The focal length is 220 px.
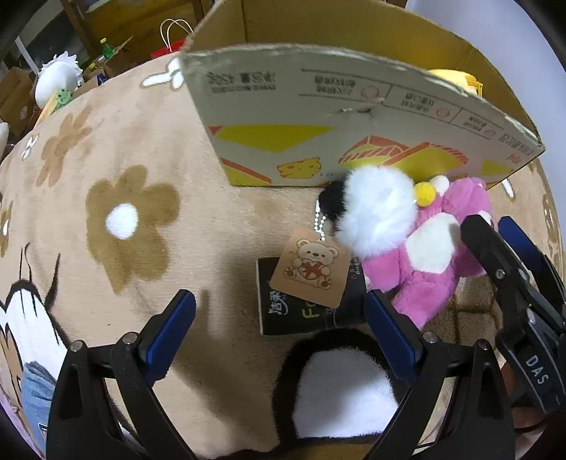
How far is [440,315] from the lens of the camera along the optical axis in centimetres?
13.3

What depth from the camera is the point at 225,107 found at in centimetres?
8.0

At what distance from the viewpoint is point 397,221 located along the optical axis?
0.11 meters

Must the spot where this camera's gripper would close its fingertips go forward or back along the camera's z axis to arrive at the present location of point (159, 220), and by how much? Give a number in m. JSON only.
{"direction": "forward", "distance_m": 0.024}

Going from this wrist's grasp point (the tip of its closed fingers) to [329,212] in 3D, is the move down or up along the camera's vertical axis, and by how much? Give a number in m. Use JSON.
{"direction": "up", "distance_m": 0.047}

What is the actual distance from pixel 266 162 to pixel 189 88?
6.7 cm

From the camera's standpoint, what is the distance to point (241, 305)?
137mm

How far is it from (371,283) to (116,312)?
0.638ft

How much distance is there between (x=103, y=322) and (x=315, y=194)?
20.9 centimetres

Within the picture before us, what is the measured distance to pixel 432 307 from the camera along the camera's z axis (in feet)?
0.33

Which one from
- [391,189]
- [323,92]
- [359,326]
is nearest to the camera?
[323,92]

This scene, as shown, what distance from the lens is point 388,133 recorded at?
0.09 m

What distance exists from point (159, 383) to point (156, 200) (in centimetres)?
14.8

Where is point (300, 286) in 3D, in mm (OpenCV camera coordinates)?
(11, 30, 116)

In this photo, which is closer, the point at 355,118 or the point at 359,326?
the point at 355,118

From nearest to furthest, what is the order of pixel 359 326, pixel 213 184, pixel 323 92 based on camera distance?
pixel 323 92 → pixel 359 326 → pixel 213 184

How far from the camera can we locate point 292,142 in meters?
0.11

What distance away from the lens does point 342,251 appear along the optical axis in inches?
5.13

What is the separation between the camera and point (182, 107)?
0.620ft

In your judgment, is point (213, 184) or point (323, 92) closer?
point (323, 92)

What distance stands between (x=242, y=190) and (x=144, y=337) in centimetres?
12.2

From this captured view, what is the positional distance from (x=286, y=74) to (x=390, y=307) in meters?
0.11

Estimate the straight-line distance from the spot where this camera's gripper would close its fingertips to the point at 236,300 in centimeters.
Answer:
3.2

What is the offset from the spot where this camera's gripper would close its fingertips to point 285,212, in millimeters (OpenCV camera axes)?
(4, -48, 26)

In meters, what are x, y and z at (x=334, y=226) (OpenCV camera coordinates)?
(0.038, -0.003, 0.151)

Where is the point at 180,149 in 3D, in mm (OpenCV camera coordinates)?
(-90, -74, 174)

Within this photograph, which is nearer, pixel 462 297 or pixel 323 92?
pixel 323 92
